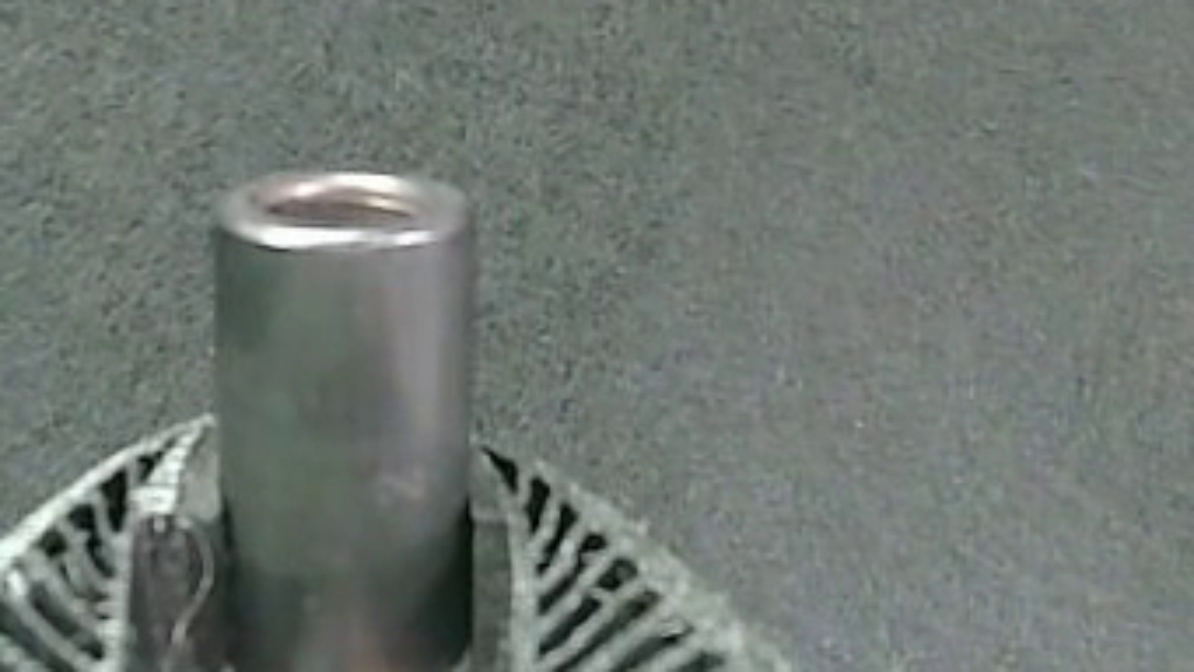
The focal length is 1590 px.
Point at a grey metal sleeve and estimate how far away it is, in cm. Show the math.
Location: (344, 404)
Edge pixels: (213, 430), (472, 444)
Size in pixels = sqrt((472 - 213)^2 + (444 - 430)^2) = 259 px
Real size: about 2.0 cm
Distance from the camera = focal length * real size / size in pixels = 1590 * 2.0 / 259 = 12.3 cm
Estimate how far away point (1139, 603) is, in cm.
21.4
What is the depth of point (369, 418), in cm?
11.7
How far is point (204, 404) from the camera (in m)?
0.190
